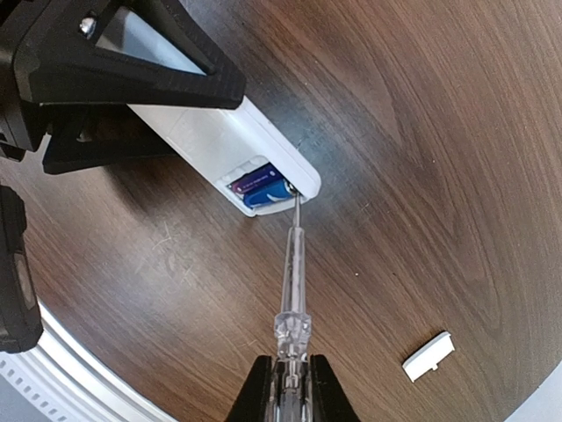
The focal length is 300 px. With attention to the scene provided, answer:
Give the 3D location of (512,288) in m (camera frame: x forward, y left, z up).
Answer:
(0.228, -0.224, -0.078)

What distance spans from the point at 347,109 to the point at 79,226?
0.600ft

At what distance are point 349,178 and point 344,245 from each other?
0.04 metres

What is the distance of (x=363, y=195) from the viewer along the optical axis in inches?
7.19

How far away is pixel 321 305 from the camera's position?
0.19 metres

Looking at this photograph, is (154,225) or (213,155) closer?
(213,155)

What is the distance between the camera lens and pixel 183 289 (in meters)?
0.18

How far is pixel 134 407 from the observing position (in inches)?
7.48

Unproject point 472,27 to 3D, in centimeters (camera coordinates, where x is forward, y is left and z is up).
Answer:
(17.2, -14.7, 14.2)

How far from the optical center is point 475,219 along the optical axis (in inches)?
7.94

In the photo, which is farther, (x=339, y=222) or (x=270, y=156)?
(x=339, y=222)

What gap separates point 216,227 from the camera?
6.78 inches

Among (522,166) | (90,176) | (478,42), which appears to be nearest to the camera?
(90,176)

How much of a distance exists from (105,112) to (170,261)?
0.10 m

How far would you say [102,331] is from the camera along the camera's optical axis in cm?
17.3

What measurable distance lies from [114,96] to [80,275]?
147 millimetres

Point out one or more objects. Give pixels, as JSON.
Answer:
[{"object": "clear-handled screwdriver", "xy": [291, 291]}]

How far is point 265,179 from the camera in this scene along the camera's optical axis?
13.4 cm
